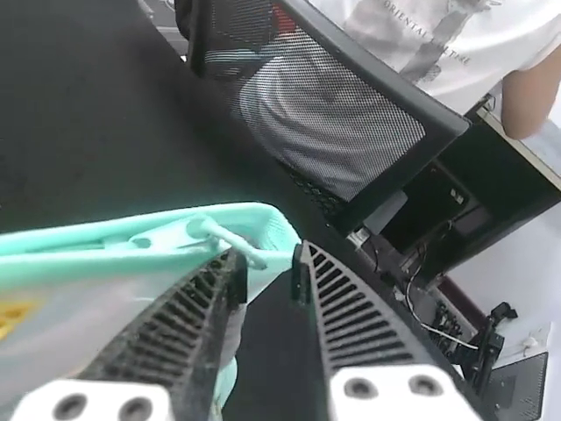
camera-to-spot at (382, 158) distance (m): 0.559
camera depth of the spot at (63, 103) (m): 0.417
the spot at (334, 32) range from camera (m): 0.471
